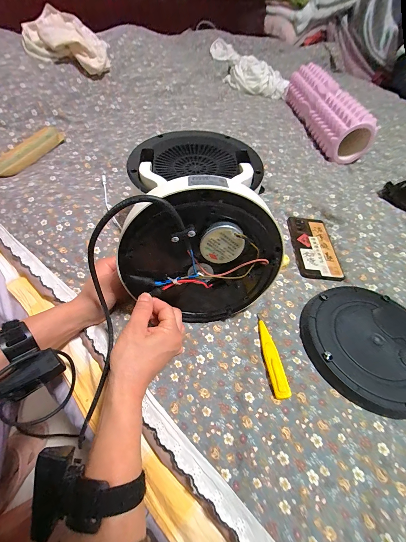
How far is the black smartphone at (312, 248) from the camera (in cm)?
47.4
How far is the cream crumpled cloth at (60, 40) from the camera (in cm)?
63.9
